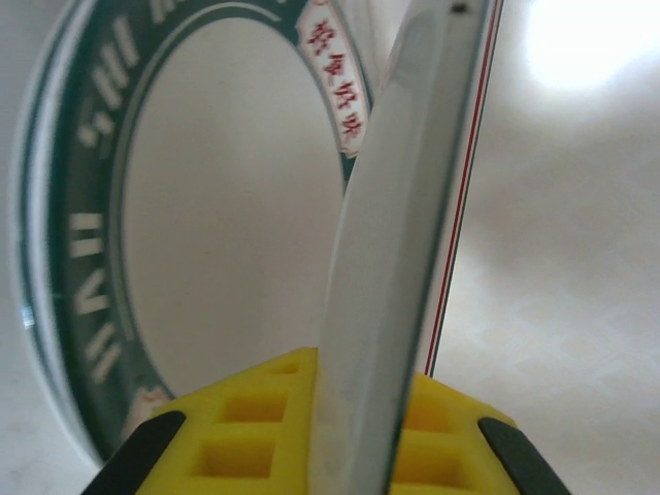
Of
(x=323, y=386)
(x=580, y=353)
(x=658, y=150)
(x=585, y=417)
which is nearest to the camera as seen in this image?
(x=323, y=386)

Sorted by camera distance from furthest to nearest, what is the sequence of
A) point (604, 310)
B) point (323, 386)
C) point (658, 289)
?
point (604, 310)
point (658, 289)
point (323, 386)

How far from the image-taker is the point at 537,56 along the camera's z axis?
0.895 ft

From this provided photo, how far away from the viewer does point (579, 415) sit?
0.388 metres

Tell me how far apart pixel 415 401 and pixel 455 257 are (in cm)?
31.4

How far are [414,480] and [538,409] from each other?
42.1 cm

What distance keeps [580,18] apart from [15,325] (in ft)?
1.075

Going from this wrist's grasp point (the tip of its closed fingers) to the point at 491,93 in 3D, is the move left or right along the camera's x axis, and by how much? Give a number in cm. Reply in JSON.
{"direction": "right", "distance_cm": 11.9}

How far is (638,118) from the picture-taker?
0.872 ft

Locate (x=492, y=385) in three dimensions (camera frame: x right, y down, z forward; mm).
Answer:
(170, 144, 415)

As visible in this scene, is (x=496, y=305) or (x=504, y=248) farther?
(x=496, y=305)

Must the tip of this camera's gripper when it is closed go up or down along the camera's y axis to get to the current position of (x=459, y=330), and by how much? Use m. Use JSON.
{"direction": "down", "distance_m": 0.055}

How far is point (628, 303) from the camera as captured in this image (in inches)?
12.66

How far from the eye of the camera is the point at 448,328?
0.405 m

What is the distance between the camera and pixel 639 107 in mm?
263

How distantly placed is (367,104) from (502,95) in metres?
0.152

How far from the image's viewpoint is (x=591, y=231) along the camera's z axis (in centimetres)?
30.9

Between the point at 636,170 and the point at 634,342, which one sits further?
the point at 634,342

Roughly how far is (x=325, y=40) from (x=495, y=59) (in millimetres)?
180

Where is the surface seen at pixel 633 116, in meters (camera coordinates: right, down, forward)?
(0.203, -0.086, 0.266)

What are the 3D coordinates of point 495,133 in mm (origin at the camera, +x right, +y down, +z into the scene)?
(127, -85, 306)

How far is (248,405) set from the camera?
71mm

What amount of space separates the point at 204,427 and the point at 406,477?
0.102 ft

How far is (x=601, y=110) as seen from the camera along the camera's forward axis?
0.272 m

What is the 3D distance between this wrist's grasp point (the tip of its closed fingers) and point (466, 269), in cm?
29.9

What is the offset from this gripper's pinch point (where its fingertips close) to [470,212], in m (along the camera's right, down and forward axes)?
(0.119, -0.057, 0.246)

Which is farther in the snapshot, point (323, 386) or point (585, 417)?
point (585, 417)
